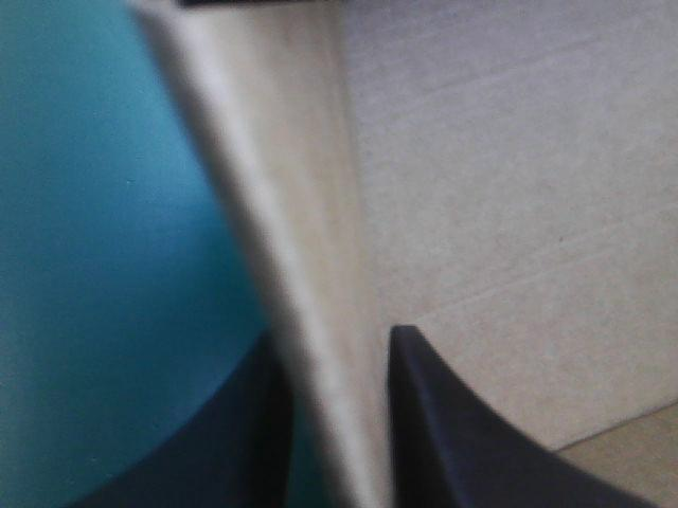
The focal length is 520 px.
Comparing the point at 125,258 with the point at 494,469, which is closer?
the point at 494,469

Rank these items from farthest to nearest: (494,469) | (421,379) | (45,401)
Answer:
(45,401)
(421,379)
(494,469)

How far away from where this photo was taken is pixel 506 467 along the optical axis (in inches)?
2.58

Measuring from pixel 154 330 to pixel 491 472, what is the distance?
0.222m

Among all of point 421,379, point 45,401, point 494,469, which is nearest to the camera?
point 494,469

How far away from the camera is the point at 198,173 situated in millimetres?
268

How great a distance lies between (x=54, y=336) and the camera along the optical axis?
24.6cm

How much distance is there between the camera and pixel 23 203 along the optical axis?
0.809 feet

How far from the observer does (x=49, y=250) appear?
0.248m

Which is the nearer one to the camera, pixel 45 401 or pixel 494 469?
pixel 494 469

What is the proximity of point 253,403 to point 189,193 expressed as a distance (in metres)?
0.197

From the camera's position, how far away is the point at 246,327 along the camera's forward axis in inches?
10.61

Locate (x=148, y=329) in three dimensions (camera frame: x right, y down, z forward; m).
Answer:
(-0.091, 0.050, 0.257)

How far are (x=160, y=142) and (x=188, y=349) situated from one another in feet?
0.344

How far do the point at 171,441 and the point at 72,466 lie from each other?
0.211 metres

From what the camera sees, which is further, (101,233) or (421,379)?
(101,233)

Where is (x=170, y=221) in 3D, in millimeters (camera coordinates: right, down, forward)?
(-82, -3, 263)

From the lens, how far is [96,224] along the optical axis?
0.254m

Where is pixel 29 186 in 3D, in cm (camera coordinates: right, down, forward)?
(-14.3, -1.9, 24.8)

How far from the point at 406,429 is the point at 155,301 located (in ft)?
0.628

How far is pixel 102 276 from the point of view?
25.3cm

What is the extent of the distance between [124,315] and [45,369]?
0.041m

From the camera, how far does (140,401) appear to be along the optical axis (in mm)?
254
